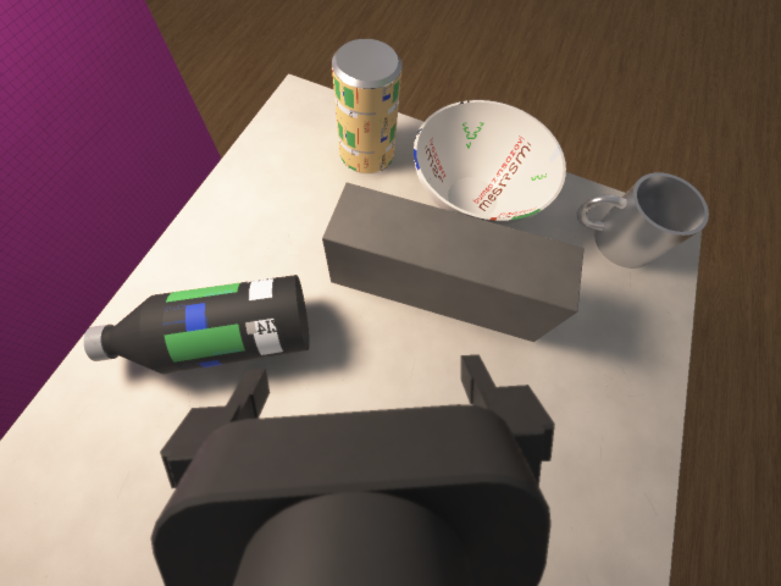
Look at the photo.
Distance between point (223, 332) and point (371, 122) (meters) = 0.244 m
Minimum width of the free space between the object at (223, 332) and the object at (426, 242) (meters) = 0.029 m
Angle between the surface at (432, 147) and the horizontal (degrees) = 58 degrees
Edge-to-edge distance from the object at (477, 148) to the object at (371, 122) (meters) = 0.029 m
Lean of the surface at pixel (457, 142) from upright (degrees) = 36 degrees
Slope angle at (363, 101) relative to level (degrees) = 90 degrees
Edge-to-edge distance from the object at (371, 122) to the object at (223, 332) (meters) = 0.162 m
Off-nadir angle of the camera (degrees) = 23 degrees
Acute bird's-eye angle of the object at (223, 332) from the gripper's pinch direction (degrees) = 7 degrees
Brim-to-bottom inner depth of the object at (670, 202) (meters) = 0.068 m
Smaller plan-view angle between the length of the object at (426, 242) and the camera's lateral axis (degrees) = 16 degrees
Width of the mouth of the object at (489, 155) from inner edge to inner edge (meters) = 0.149 m
